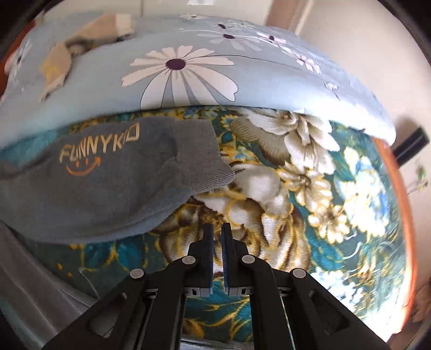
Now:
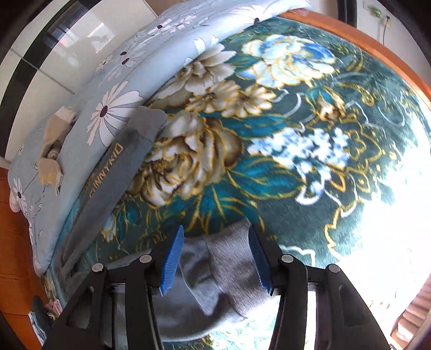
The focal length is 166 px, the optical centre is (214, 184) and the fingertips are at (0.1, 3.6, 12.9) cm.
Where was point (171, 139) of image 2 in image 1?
[245, 198]
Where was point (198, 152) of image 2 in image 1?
[270, 246]
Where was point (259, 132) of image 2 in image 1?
[324, 262]
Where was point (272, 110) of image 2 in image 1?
[340, 246]
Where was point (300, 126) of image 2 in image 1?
[346, 274]
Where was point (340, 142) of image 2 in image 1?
[356, 299]
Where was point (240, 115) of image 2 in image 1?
[320, 232]
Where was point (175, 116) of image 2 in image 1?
[262, 169]
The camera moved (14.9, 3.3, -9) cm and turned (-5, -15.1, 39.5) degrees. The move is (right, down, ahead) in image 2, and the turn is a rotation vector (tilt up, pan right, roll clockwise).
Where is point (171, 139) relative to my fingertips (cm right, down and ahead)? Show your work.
In image 1: (245, 198)
Lens distortion: small
Corrected for the turn = (245, 198) rotated by (5, 15.1, -39.5) degrees = (287, 145)
Disparity in x = 287 - 171 = 116 px
Pixels from centre = 287 - 214 = 73 px
Depth = (focal length * move right - pixels from centre * move ahead) / disparity = (166 * 14.9 - 73 * (-9)) / 116 = (2473.4 - (-657)) / 116 = 3130.4 / 116 = 27.0 cm
Right of the camera ≈ -7.3 cm
Down from the camera ≈ -7.7 cm
Offset = (right, down, depth) - fingertips = (-7.3, -7.7, 27.0) - (0.1, 3.6, 12.9) = (-7.4, -11.3, 14.1) cm
Between the fingers? no
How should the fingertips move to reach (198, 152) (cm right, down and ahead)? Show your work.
In image 1: (270, 246)
Lens distortion: small
Corrected for the turn = (270, 246) rotated by (5, 15.1, -39.5) degrees = (347, 167)
Disparity in x = 347 - 198 = 149 px
Pixels from centre = 347 - 214 = 133 px
Depth = (focal length * move right - pixels from centre * move ahead) / disparity = (166 * 14.9 - 133 * (-9)) / 149 = (2473.4 - (-1197)) / 149 = 3670.4 / 149 = 24.6 cm
Right of the camera ≈ -2.4 cm
Down from the camera ≈ -4.9 cm
Offset = (right, down, depth) - fingertips = (-2.4, -4.9, 24.6) - (0.1, 3.6, 12.9) = (-2.5, -8.5, 11.7) cm
Between the fingers? no
